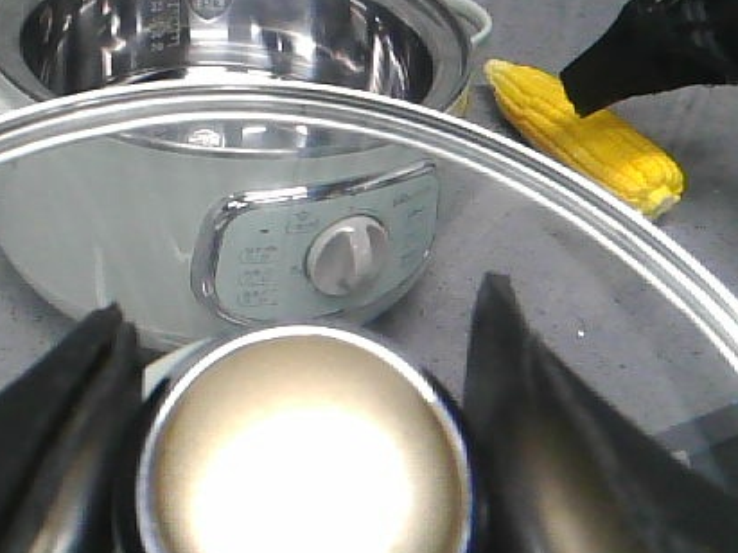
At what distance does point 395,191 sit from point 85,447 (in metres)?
0.29

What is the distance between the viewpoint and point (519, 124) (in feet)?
2.03

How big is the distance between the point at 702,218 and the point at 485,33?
220 mm

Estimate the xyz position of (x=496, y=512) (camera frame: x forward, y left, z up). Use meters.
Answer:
(0.103, -0.014, -0.026)

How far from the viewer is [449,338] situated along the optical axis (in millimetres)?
471

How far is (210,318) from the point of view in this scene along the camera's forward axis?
1.245 feet

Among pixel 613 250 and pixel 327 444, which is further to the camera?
pixel 613 250

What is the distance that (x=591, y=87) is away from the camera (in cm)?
52.3

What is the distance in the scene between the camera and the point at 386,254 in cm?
39.0

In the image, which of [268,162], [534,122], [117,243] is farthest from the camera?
[534,122]

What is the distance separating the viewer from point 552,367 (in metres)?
0.10

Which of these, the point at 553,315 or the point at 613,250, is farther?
the point at 553,315

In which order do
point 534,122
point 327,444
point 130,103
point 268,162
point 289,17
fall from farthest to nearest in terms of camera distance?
point 534,122
point 289,17
point 268,162
point 130,103
point 327,444

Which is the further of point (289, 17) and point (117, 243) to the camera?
point (289, 17)

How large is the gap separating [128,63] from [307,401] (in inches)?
17.62

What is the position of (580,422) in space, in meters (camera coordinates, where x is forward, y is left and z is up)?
(0.092, -0.021, -0.014)

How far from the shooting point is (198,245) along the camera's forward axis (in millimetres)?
358

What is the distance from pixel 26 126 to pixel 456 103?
0.839ft

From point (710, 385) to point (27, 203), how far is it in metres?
0.35

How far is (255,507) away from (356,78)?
43.8cm

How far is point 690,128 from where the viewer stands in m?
0.68

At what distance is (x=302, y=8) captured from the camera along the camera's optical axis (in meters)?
0.52

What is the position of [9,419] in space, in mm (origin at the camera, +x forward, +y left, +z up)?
(85, 34, -14)
